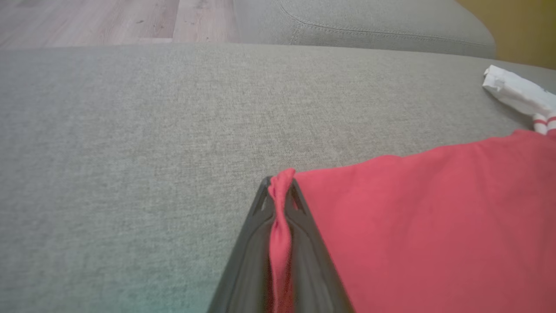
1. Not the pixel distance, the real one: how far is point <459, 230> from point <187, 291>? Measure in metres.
0.130 m
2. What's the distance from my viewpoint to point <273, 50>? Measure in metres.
0.202 m
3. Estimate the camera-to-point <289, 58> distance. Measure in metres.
0.192 m
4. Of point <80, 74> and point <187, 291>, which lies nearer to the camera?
point <187, 291>
